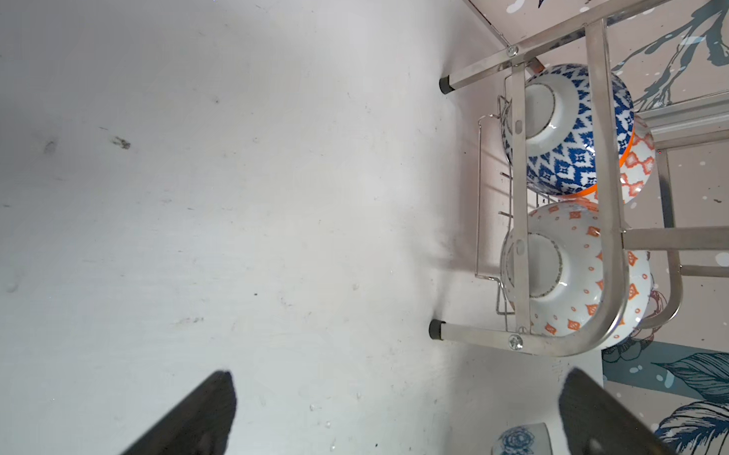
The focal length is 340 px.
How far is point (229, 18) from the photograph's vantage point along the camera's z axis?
0.197 m

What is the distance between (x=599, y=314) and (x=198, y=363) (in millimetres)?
229

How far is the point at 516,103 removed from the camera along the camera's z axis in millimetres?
278

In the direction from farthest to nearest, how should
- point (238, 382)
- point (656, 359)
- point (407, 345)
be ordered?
point (656, 359) > point (407, 345) > point (238, 382)

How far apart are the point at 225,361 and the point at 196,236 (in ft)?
0.211

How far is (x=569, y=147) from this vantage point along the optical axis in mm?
252

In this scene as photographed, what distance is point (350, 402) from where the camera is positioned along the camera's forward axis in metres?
0.246

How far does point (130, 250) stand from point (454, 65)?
331 mm

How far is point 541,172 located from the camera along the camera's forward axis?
0.278 metres

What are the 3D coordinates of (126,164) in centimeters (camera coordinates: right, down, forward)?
(-11.0, -2.9, 16.7)

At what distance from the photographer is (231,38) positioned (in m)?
0.198

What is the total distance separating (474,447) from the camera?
0.341 m

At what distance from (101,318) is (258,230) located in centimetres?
7.7

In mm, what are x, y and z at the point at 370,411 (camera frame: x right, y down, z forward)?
(6, 123, 258)

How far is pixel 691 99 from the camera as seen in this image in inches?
23.12

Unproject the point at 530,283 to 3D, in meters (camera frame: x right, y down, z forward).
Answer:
(0.128, 0.039, 0.251)

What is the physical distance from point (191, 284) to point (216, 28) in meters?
0.134

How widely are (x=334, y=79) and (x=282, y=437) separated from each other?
0.724 ft

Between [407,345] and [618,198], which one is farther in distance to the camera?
[407,345]

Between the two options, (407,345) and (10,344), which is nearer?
(10,344)

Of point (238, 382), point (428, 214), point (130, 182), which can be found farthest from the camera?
point (428, 214)

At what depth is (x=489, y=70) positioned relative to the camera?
0.294 m
